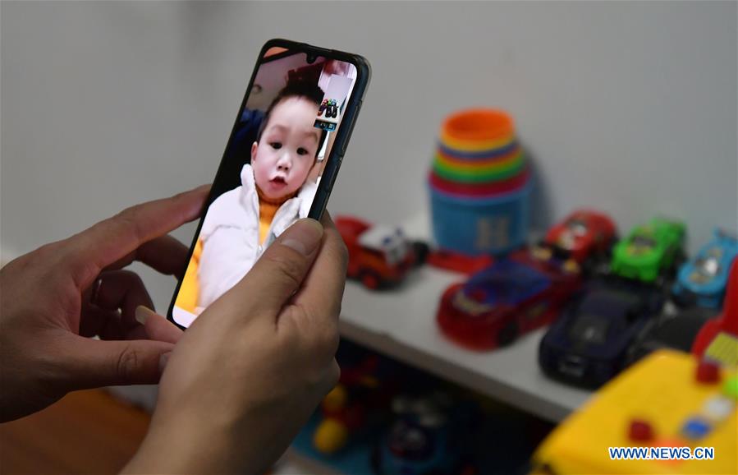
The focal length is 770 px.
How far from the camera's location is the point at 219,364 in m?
0.32

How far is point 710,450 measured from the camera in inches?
13.5

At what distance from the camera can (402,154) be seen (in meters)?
0.78

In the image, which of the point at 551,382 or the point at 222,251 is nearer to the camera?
the point at 222,251

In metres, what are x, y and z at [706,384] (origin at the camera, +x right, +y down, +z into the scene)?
(0.16, 0.07, 0.38)

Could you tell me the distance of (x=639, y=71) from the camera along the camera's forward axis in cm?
66

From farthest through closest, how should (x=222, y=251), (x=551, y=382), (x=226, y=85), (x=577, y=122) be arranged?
1. (x=577, y=122)
2. (x=551, y=382)
3. (x=226, y=85)
4. (x=222, y=251)

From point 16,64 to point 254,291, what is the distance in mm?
303

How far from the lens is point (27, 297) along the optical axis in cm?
42

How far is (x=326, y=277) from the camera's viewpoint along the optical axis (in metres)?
0.37

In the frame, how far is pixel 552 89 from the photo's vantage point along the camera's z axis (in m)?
0.72

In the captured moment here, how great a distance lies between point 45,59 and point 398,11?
0.28 metres

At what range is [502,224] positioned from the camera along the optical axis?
743mm

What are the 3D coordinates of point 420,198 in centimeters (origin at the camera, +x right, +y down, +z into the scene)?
(6, -4, 84)

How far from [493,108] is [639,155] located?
5.8 inches

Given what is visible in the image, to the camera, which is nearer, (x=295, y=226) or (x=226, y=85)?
(x=295, y=226)

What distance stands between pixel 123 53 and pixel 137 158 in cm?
8

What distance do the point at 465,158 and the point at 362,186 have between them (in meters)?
0.10

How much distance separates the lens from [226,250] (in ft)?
1.34

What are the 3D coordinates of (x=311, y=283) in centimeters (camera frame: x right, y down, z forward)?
(-3, 2, 37)

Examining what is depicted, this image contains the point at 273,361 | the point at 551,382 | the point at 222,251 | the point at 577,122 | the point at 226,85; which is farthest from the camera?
the point at 577,122

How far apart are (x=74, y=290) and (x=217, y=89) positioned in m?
0.17

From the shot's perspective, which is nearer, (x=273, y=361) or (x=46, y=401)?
(x=273, y=361)
